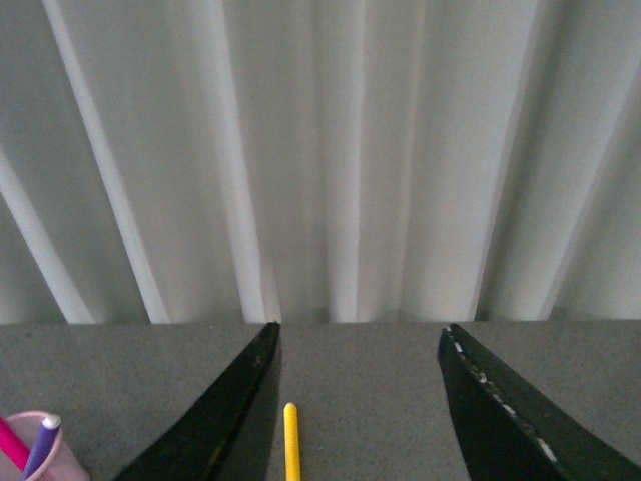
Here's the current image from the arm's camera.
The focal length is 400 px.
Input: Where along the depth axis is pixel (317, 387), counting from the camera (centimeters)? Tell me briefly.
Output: Seen from the camera, pixel (317, 387) lies at a depth of 53.5 centimeters.
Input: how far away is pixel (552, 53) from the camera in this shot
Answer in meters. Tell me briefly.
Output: The depth of pixel (552, 53) is 0.449 meters.
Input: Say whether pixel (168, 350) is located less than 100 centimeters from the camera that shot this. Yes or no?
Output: Yes.
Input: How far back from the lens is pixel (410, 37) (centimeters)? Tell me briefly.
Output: Pixel (410, 37) is at a depth of 43.5 centimeters.
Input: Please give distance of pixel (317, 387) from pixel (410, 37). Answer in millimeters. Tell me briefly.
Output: distance from pixel (317, 387) to pixel (410, 37) is roughly 442 millimeters
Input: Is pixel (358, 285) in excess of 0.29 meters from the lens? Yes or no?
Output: Yes.
